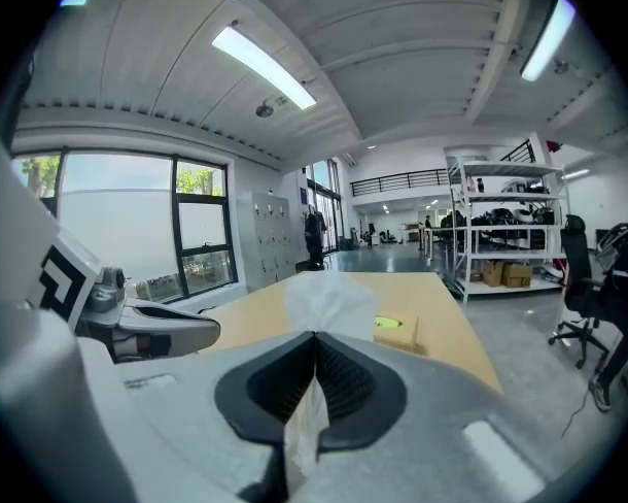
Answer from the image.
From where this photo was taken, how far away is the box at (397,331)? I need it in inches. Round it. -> 11 in
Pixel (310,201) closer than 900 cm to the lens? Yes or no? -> Yes
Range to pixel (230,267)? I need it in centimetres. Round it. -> 254 cm
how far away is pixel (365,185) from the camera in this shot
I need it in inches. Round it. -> 186 in
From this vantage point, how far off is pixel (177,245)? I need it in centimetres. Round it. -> 176 cm
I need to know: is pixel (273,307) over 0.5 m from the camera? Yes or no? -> Yes
